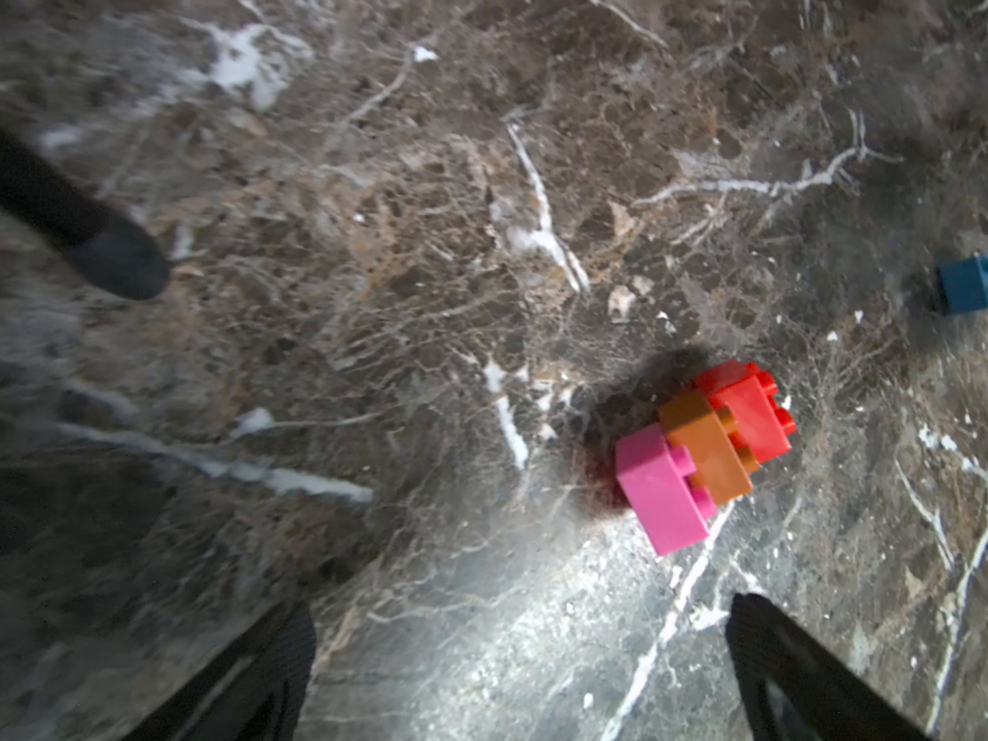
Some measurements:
Q: Tell me which way, left or right, the TCP should go for the blue brick located at (974, 282).
A: Right.
Q: In the wrist cam view, is the blue brick located at (974, 282) up or down from where the gripper points, and by how much? A rough figure will do.
A: Up 8 mm.
Q: With 400 mm more along my pointing direction, would I still be short of the blue brick located at (974, 282)?
A: No.
